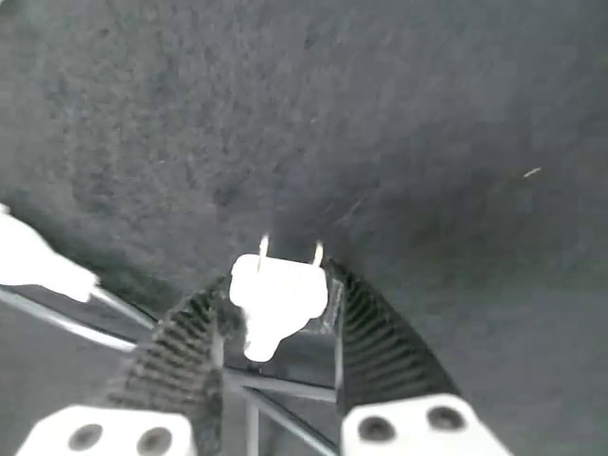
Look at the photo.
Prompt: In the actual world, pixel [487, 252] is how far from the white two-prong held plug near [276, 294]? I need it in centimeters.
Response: roughly 6.6 centimeters

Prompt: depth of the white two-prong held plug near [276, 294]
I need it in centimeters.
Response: It's about 11.9 centimeters away.

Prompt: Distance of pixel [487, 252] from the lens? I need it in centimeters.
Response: About 13.2 centimeters.

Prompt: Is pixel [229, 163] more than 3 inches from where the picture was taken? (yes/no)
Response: Yes.

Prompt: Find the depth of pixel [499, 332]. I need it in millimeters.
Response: Somewhere near 147 millimeters.

